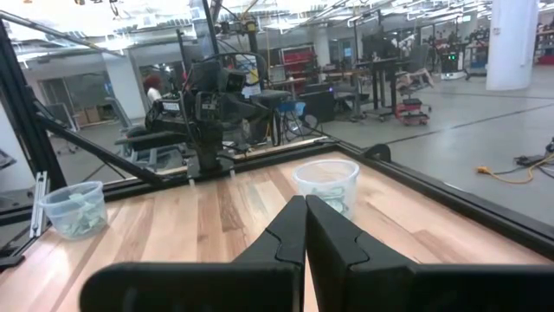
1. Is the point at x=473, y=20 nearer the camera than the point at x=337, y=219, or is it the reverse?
the point at x=337, y=219
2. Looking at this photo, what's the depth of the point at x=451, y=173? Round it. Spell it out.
two hundred fifty centimetres
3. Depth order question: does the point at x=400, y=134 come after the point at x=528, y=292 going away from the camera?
yes
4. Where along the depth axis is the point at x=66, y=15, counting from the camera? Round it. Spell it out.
three hundred fifty-five centimetres
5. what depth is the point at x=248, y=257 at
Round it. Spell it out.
six centimetres
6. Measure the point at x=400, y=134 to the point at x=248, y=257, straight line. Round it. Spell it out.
three hundred ninety-four centimetres
